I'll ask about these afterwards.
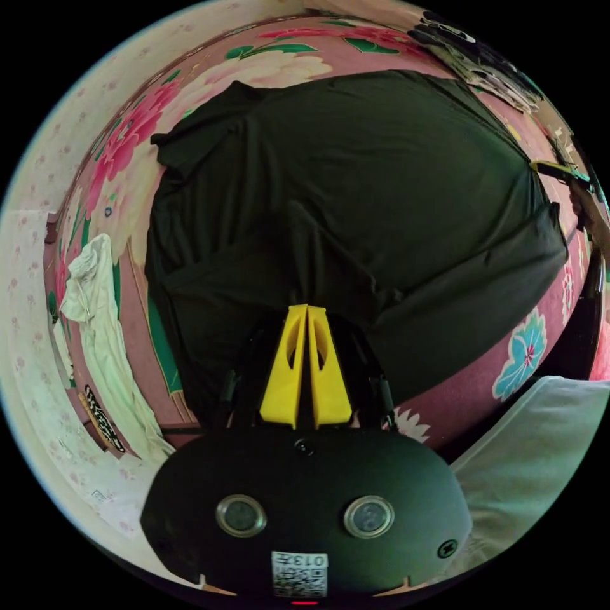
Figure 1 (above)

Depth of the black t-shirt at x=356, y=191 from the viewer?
182 millimeters
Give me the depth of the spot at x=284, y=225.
196 millimeters
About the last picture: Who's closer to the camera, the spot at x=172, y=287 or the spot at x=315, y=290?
The spot at x=315, y=290
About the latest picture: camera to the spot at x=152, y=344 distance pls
268 millimeters
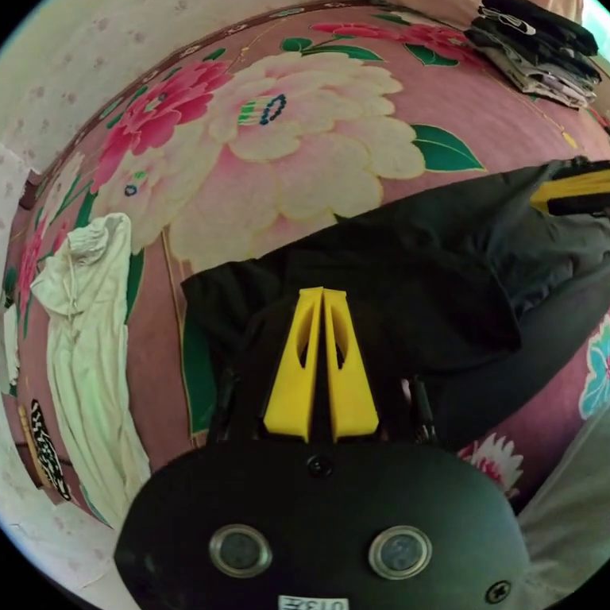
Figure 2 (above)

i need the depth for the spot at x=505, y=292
165 millimeters
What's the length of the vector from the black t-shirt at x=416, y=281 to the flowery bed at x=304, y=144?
243 millimeters
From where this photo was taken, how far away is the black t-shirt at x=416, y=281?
192 millimeters
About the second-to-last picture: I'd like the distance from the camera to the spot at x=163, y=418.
289 millimeters
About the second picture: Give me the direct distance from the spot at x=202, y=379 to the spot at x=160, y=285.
141 millimeters
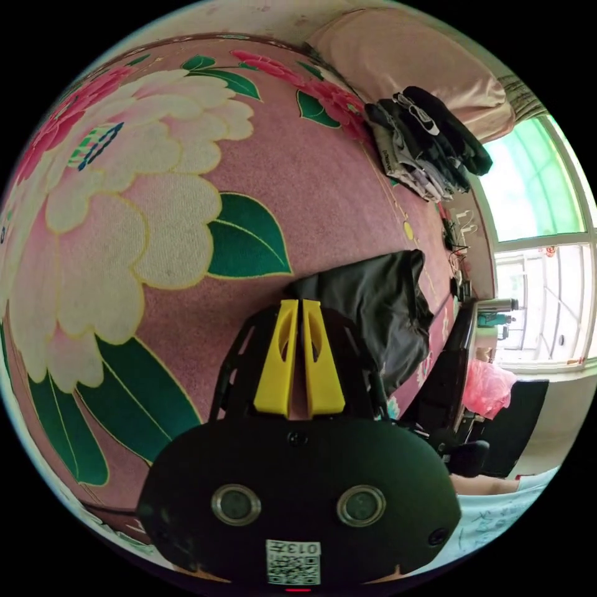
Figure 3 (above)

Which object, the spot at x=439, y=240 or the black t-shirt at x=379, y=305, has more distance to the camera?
The spot at x=439, y=240
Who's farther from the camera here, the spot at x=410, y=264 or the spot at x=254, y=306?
The spot at x=410, y=264
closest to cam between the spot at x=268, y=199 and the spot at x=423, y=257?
The spot at x=268, y=199
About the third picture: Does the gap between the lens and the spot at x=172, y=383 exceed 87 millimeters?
Yes
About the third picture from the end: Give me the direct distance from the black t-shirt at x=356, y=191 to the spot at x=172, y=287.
297 millimeters
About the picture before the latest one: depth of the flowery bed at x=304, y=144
266 millimeters
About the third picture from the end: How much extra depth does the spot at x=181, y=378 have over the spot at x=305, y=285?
67 millimeters
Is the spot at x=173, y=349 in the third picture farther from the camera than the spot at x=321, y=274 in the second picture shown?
No
